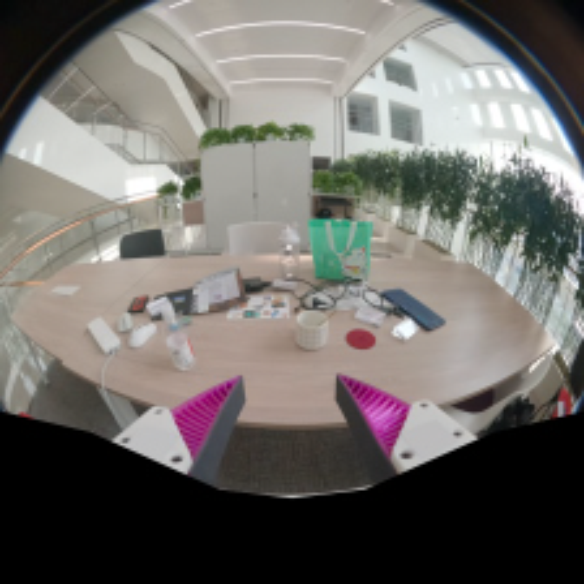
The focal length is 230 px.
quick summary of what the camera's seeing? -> A gripper with two magenta-lined fingers faces a cluttered wooden table with cups, cables and a bag, in a bright atrium with plants.
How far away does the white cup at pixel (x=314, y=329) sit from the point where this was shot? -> 57.7 cm.
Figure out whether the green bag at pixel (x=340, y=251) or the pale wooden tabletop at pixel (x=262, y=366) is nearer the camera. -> The pale wooden tabletop.
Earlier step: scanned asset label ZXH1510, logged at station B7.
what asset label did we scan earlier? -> The scanned asset label was ZXH1510.
